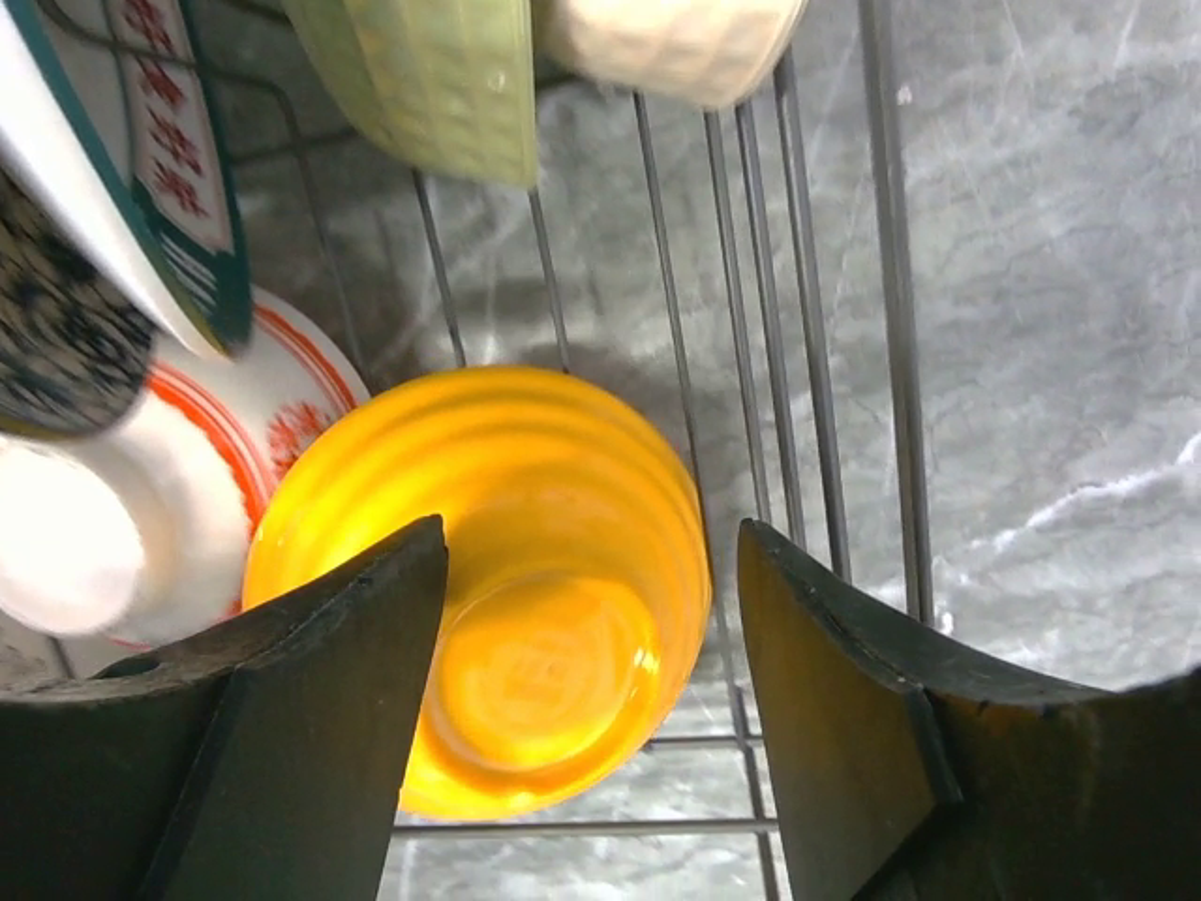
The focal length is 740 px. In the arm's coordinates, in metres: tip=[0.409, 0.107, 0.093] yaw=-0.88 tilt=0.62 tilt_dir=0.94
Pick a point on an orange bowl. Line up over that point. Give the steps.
Orange bowl: at (545, 622)
Where the gripper would land: (600, 517)
Error right in the picture ≈ -0.009 m
Error up in the picture ≈ -0.019 m
Picture right, in the arm's axes = (cos(yaw), sin(yaw)) = (cos(-0.88), sin(-0.88)) = (0.637, -0.771)
Picture up, in the arm's axes = (-sin(yaw), cos(yaw)) = (0.771, 0.637)
Move = error right · picture right + error up · picture up = -0.009 · (0.637, -0.771) + (-0.019) · (0.771, 0.637) = (-0.020, -0.005) m
New position = tip + move = (0.409, 0.107) + (-0.020, -0.005) = (0.389, 0.102) m
Length of the move = √((-0.020)² + (-0.005)²) = 0.021 m
Already lined up (within 0.02 m)? 0.021 ≥ 0.02, so no
